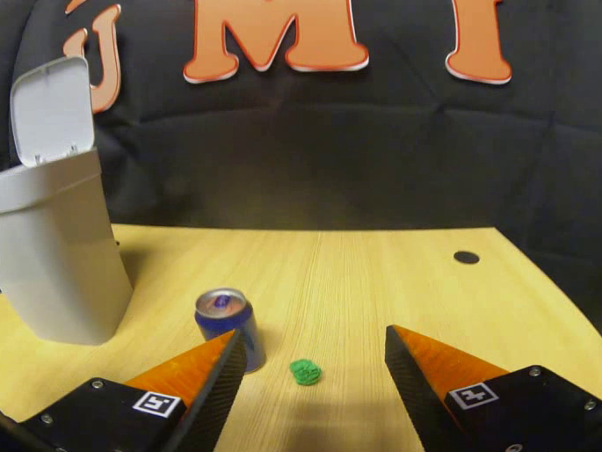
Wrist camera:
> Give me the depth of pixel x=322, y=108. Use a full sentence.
From the viewpoint of this photo, pixel x=322, y=108 is 46.6 cm away.
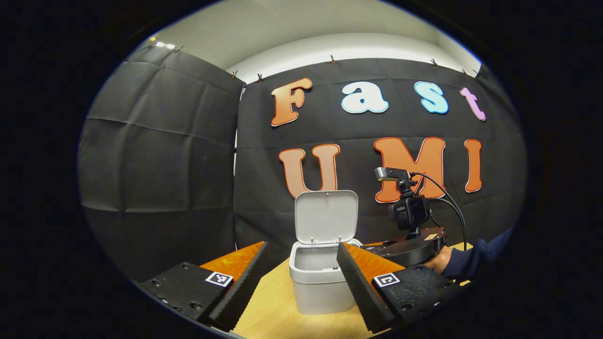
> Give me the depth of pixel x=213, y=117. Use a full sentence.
From the viewpoint of this photo, pixel x=213, y=117 is 77.5 cm away.
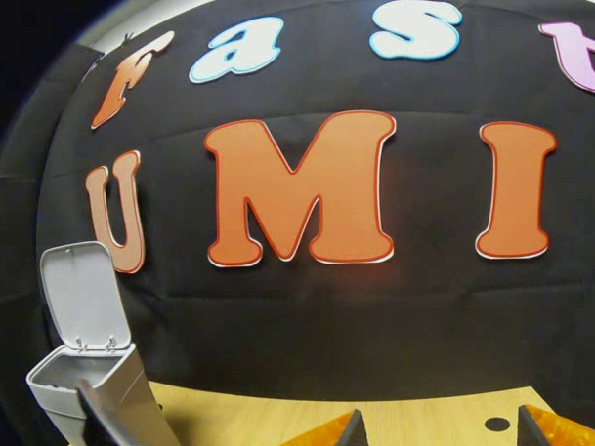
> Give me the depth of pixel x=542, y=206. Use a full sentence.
From the viewpoint of this photo, pixel x=542, y=206 is 43.8 cm away.
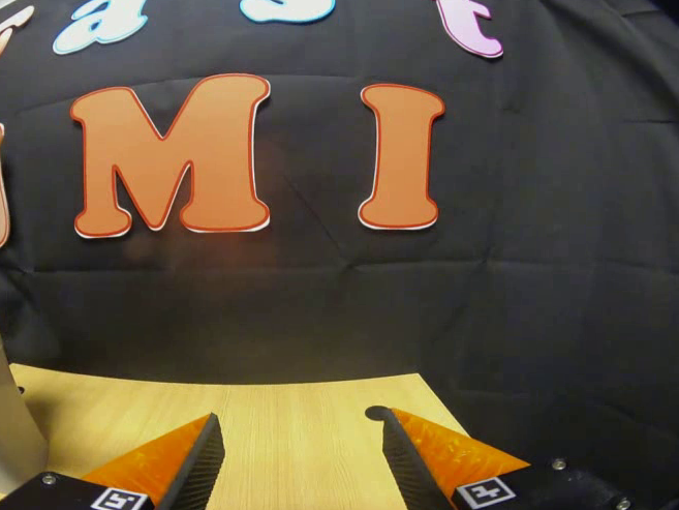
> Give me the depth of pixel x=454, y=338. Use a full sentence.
From the viewpoint of this photo, pixel x=454, y=338 is 67.2 cm away.
